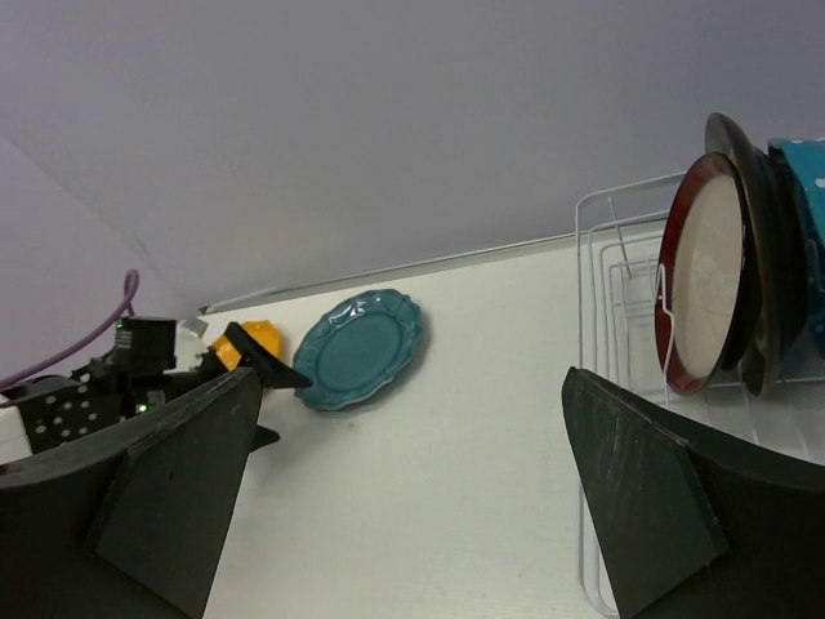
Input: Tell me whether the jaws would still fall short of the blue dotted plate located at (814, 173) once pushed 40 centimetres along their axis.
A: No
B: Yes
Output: A: No
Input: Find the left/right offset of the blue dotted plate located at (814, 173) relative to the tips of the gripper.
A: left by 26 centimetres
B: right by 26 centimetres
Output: B: right by 26 centimetres
